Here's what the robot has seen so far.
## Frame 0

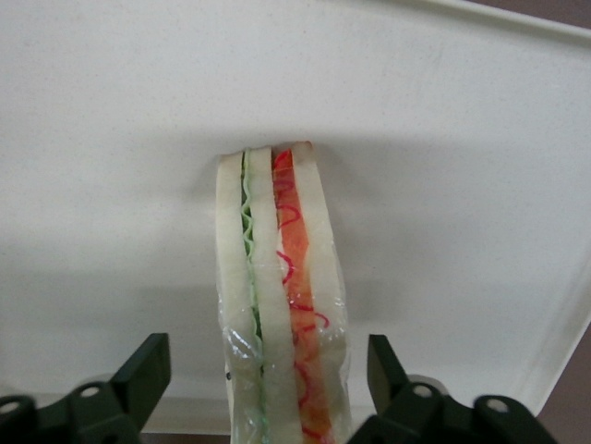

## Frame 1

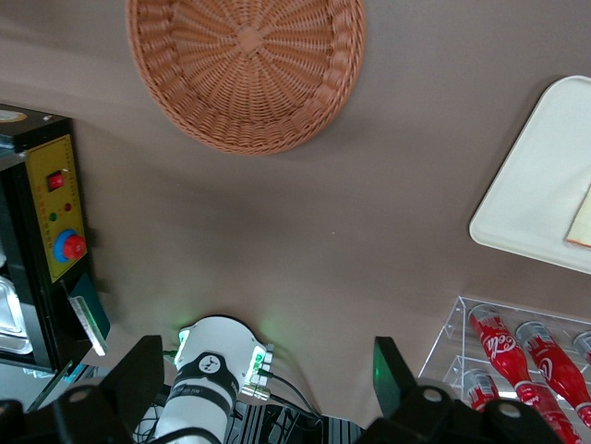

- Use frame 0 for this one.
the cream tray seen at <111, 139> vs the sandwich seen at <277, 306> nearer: the sandwich
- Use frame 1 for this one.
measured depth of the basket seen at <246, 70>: 49.4 centimetres
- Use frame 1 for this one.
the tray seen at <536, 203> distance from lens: 55.2 centimetres
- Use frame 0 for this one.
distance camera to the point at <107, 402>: 10.2 centimetres
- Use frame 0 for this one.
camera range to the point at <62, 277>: 19.4 centimetres
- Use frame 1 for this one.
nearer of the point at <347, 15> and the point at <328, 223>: the point at <347, 15>
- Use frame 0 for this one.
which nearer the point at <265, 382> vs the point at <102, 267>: the point at <265, 382>
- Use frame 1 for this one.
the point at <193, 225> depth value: 64.1 centimetres
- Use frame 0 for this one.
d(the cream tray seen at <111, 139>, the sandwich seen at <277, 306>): 11.5 centimetres
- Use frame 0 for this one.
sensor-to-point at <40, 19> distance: 14.9 centimetres
